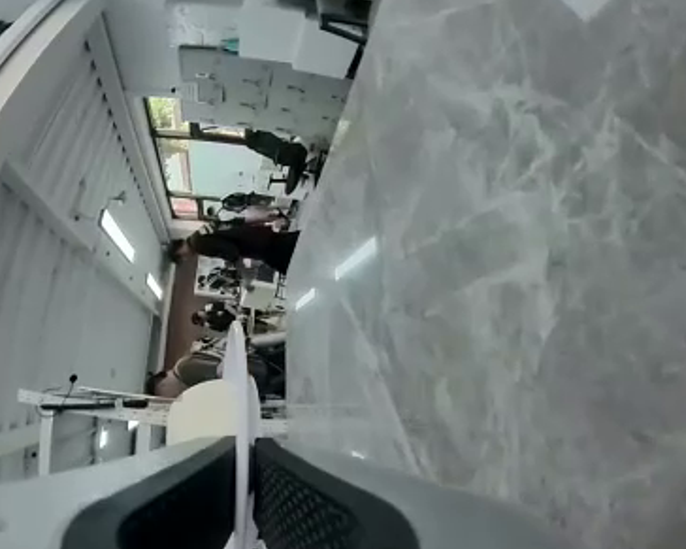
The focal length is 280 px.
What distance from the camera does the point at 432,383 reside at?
181mm

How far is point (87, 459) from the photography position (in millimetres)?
931

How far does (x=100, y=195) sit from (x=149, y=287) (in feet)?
5.382

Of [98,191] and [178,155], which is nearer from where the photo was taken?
[98,191]

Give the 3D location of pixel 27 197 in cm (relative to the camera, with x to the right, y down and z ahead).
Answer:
(-223.7, -66.9, 123.7)

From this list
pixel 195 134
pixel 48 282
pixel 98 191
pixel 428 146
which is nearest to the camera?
pixel 428 146

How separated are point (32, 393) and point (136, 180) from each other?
4003 mm

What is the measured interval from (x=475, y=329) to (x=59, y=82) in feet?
10.611

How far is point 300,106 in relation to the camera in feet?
8.983

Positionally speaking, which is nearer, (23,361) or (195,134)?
(23,361)

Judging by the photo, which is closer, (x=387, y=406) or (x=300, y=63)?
(x=387, y=406)

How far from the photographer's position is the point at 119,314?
333.9 cm

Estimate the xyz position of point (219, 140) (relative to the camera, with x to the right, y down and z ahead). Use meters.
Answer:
(-1.639, -1.959, 3.608)

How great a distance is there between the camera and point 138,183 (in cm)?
355.4

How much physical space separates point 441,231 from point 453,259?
0.024 m

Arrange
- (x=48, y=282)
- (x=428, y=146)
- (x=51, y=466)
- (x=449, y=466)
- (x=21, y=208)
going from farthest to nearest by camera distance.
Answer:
1. (x=48, y=282)
2. (x=21, y=208)
3. (x=51, y=466)
4. (x=428, y=146)
5. (x=449, y=466)

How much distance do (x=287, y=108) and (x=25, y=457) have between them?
422.9cm

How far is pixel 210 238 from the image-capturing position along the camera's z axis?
199.8cm

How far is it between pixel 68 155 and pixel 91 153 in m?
0.483

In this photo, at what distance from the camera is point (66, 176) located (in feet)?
5.940

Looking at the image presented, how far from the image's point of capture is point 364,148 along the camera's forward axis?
33.2cm

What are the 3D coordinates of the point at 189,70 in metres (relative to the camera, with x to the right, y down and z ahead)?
(-1.271, -1.954, 2.096)

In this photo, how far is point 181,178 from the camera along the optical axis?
3.805 meters
